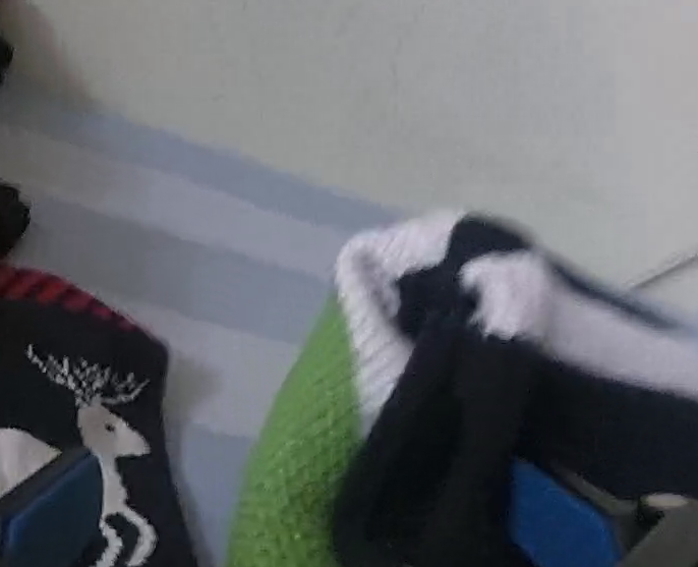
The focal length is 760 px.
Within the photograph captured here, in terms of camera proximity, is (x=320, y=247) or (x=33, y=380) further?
(x=320, y=247)

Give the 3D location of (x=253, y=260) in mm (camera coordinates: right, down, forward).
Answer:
(-47, -12, 371)

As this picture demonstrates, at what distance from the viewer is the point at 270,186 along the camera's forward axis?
455mm

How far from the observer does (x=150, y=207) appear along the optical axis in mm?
368

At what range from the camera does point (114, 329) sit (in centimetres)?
24.5

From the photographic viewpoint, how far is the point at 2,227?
28.6 centimetres

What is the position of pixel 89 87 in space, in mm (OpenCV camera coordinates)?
(-158, -120, 433)

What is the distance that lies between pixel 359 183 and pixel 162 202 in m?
0.158

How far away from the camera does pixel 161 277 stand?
32.3 cm

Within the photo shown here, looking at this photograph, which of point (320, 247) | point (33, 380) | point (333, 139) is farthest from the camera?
point (333, 139)

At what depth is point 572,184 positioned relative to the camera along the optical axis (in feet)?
1.714

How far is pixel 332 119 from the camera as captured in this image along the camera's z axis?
470 mm

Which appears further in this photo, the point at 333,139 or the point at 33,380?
the point at 333,139

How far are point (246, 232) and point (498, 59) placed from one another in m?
0.202

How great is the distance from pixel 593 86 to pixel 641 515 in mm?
433

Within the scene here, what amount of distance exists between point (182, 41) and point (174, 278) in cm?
17.5

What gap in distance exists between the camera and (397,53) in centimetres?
45.2

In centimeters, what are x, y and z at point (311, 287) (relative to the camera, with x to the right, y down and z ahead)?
(-1.8, 0.2, 37.1)

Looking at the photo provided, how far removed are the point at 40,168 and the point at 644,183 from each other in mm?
416

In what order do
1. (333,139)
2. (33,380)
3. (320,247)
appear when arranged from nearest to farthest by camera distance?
(33,380), (320,247), (333,139)

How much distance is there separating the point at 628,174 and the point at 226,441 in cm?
38.7

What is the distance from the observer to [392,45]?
44.8cm
